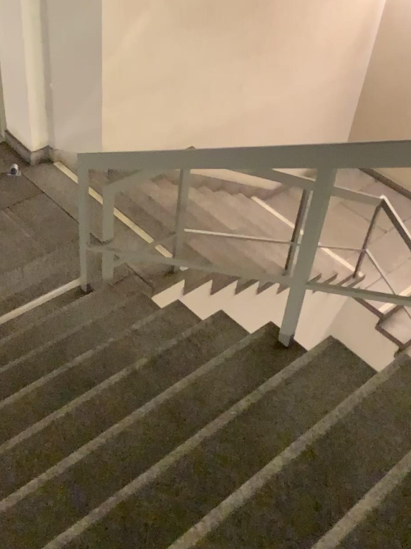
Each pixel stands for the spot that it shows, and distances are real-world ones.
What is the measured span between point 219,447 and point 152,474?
0.76ft

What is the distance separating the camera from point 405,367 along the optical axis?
2419 millimetres

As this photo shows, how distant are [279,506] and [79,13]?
146 inches

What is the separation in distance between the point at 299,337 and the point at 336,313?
0.16 metres

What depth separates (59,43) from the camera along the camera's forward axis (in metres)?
4.77

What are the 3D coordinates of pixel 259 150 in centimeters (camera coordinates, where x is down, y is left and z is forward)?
(-45, -20, 255)

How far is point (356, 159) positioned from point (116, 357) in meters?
1.48

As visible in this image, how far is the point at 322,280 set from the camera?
8.47 ft

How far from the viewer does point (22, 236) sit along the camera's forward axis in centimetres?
464

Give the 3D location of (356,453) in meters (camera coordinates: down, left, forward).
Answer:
(0.53, -0.45, 2.14)

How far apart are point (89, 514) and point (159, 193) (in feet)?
8.39

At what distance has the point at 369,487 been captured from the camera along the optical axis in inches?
77.3

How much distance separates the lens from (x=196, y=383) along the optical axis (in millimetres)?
2756

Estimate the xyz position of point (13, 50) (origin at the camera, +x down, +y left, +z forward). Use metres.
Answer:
(-1.51, 1.30, 4.66)

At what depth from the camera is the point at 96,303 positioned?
12.8 ft

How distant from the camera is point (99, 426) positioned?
104 inches

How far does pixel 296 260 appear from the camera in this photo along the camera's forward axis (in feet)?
8.17
